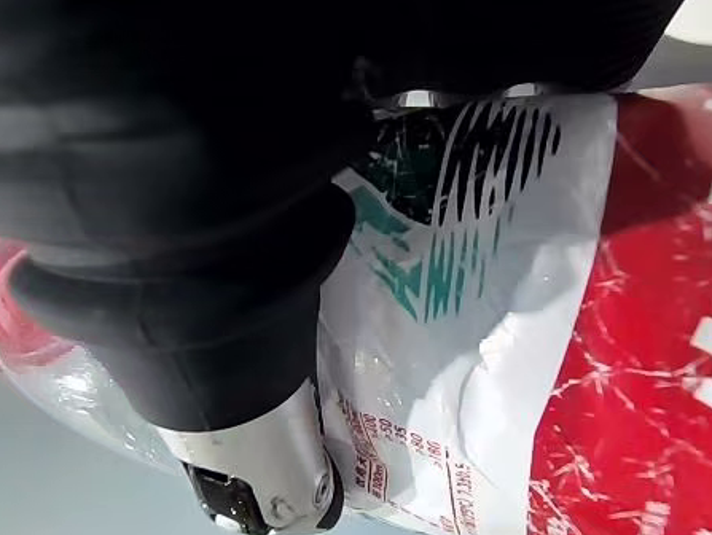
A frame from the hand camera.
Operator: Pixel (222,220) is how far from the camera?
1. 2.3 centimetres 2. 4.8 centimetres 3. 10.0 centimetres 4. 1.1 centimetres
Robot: 2
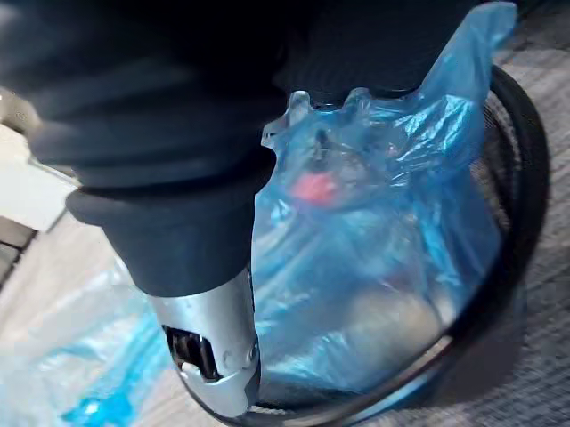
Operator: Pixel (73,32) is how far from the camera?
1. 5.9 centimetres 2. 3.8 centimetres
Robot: 2
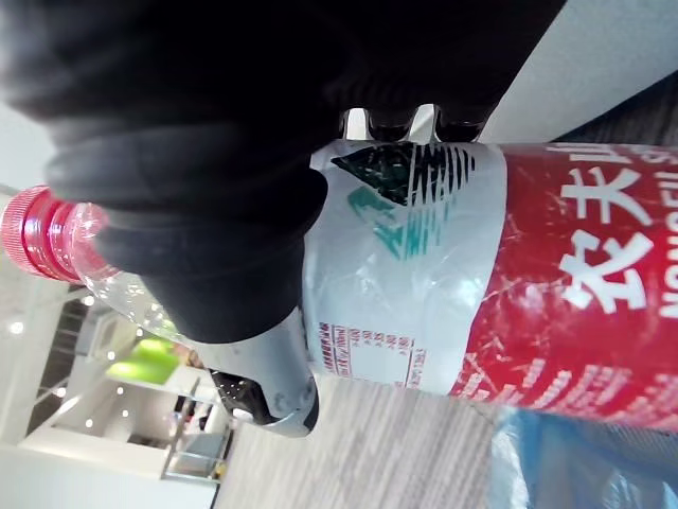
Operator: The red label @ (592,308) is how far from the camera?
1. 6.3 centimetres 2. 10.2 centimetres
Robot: 1
